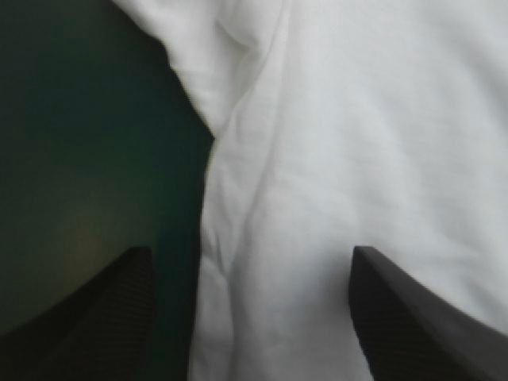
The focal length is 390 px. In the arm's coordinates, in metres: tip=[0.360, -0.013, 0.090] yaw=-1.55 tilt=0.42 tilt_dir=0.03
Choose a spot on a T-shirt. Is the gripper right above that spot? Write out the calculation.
T-shirt: at (355, 114)
Going straight down, the gripper lands at: (255, 265)
Offset right in the image ≈ 0.037 m
Offset up in the image ≈ 0.051 m
Image right, in the arm's axes = (cos(yaw), sin(yaw)) = (cos(-1.55), sin(-1.55)) = (0.021, -1.000)
Image up, in the arm's axes = (-sin(yaw), cos(yaw)) = (1.000, 0.021)
Move = offset right × image right + offset up × image up = 0.037 × (0.021, -1.000) + 0.051 × (1.000, 0.021) = (0.052, -0.036) m
Target = tip + move = (0.360, -0.013) + (0.052, -0.036) = (0.412, -0.049) m
Distance to move = √(0.052² + (-0.036)²) = 0.063 m
Lined up (within 0.02 m)? 0.063 ≥ 0.02, so no
